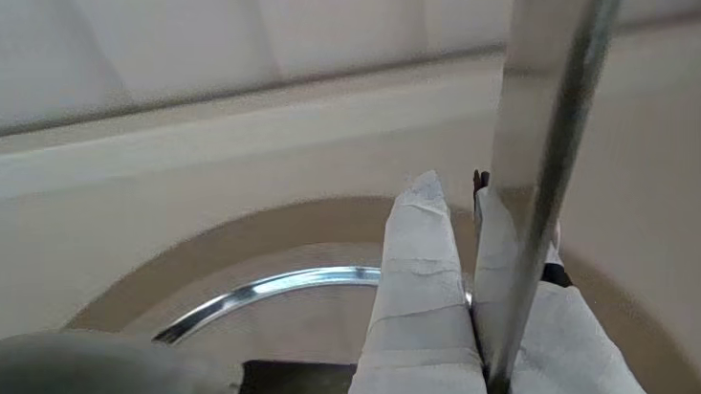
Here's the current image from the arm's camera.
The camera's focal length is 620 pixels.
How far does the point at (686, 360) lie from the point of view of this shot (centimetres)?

24.4

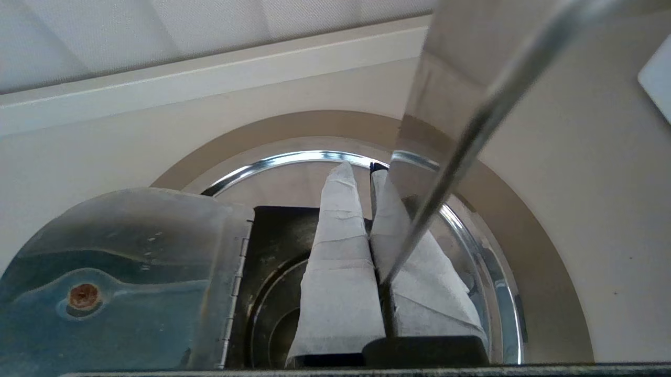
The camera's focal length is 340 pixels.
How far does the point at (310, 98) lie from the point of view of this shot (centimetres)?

27.5

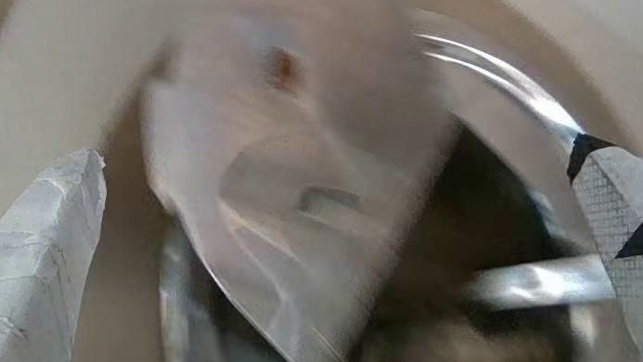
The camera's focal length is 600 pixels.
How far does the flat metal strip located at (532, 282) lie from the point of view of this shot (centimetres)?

27.2

